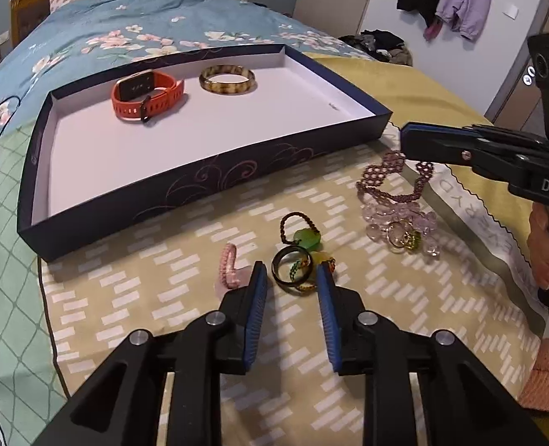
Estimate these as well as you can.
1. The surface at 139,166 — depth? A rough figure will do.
0.16 m
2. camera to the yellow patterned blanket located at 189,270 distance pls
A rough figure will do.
0.13 m
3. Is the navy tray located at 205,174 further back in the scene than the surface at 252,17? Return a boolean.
False
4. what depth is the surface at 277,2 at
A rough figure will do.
1.84 m
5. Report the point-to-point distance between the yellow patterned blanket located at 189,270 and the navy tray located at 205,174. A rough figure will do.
0.05 m
